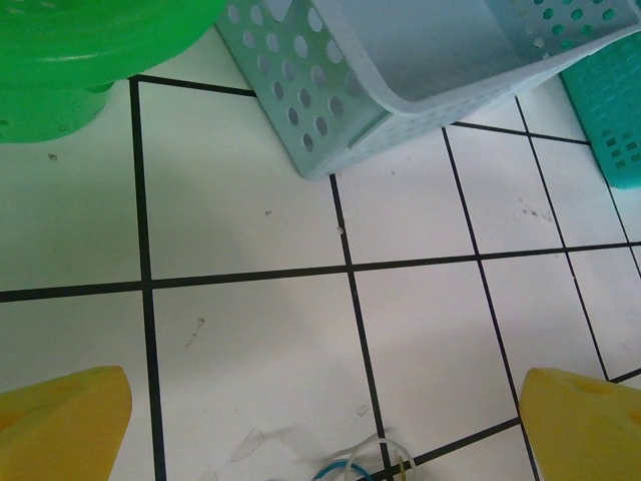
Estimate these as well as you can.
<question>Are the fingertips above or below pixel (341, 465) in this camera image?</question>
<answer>Above.</answer>
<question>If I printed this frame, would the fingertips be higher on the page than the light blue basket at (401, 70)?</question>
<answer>No.</answer>
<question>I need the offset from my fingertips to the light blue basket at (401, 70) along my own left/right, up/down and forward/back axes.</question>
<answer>Right: 5.4cm, up: 5.8cm, forward: 22.5cm.</answer>
